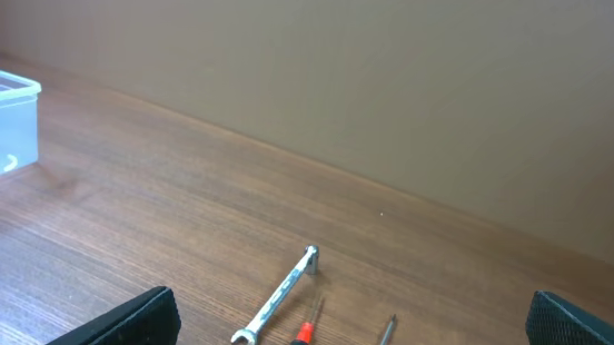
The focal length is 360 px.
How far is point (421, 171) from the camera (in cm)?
62.8
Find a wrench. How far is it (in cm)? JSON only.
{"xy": [243, 338], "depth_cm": 29.7}
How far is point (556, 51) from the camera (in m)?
0.51
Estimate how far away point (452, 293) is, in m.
0.42
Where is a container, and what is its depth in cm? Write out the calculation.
Position in the image: (20, 90)
Endpoints: (20, 77), (20, 167)
Span in the image = 167 - 77 = 90 px
Actual span: about 10.4 cm
Depth = focal length * actual span / span in the image = 360 * 10.4 / 90 = 41.6 cm
